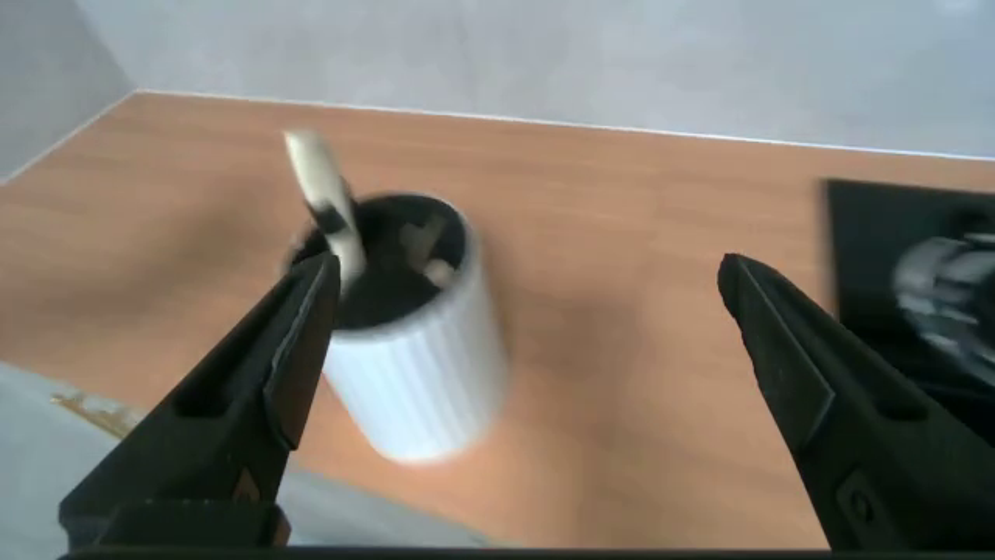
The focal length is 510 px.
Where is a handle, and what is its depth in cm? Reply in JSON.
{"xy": [317, 184], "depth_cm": 30.9}
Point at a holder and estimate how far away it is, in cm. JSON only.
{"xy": [411, 350], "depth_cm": 36.0}
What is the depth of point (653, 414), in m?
0.461
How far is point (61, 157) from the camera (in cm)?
95.4
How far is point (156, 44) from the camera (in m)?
0.914
